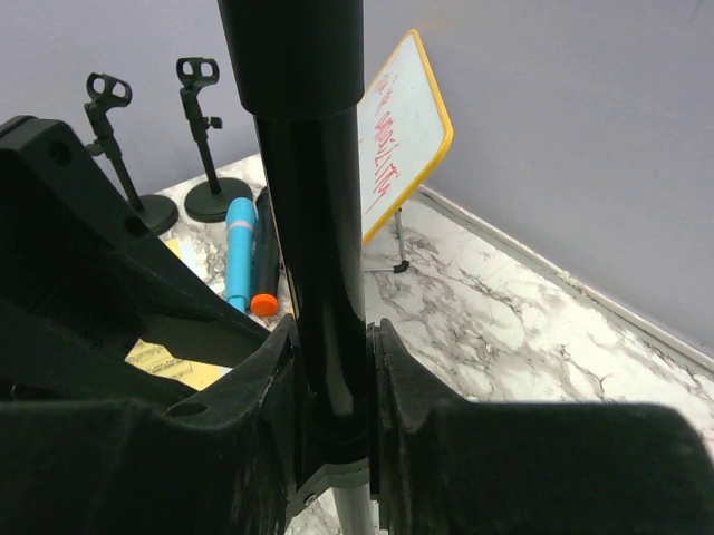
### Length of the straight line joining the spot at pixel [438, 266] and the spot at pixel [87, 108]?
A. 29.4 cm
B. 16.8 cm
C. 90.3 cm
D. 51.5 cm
D

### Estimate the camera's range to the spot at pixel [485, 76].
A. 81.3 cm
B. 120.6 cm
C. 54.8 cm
C

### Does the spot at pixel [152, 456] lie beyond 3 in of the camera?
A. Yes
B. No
B

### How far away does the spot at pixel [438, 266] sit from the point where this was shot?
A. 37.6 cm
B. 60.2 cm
B

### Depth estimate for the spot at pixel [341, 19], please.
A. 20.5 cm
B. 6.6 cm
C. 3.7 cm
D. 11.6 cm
B

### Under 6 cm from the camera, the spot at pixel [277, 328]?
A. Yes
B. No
B

